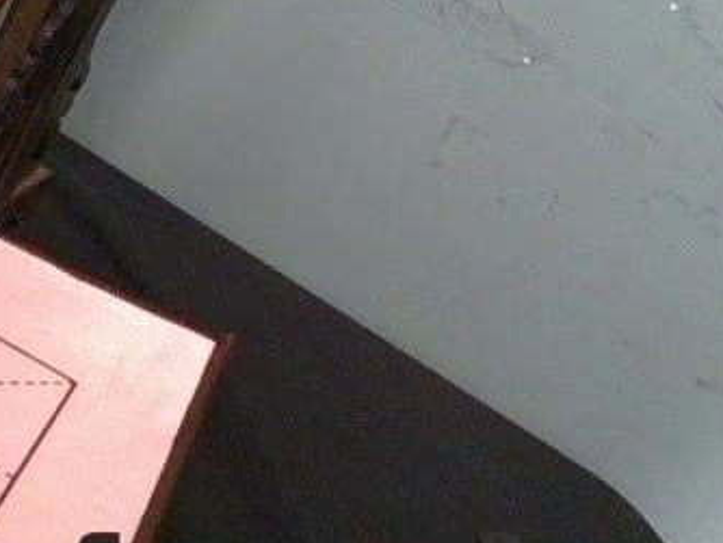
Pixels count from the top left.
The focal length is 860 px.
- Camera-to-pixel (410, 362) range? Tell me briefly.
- 445 mm.
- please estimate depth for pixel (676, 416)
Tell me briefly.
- Maybe 467 mm.
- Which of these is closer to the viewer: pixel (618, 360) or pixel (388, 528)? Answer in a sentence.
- It looks like pixel (388, 528) is nearer.
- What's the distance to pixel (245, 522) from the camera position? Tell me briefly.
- Looks like 279 mm.
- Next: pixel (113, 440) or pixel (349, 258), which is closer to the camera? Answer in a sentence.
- Pretty sure it's pixel (113, 440).
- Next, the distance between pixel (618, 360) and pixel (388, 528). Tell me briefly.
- Straight line: 184 mm.
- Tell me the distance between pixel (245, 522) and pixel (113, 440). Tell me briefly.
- ~52 mm
